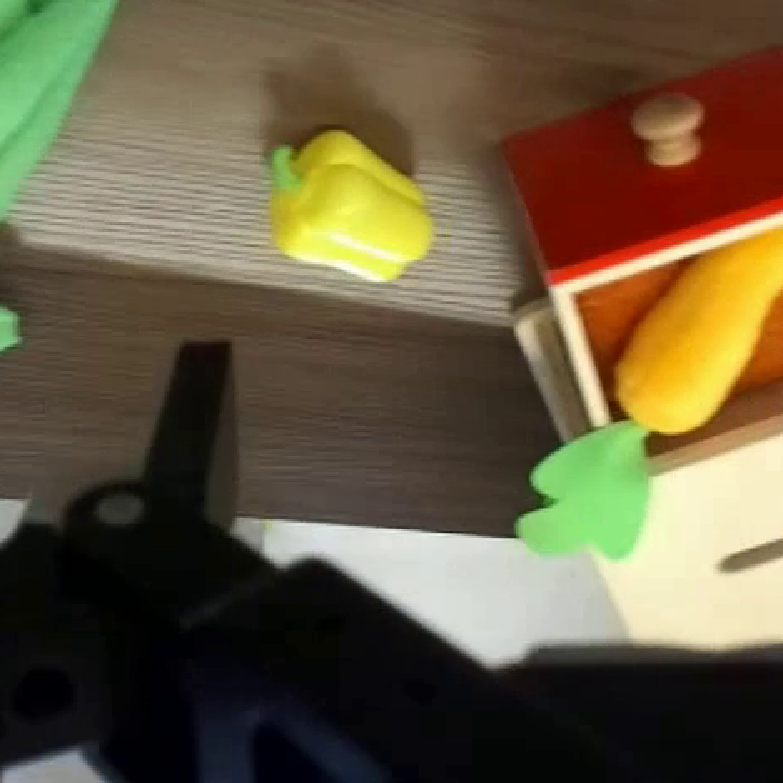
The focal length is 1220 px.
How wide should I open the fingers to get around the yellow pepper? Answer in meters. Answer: 0.063
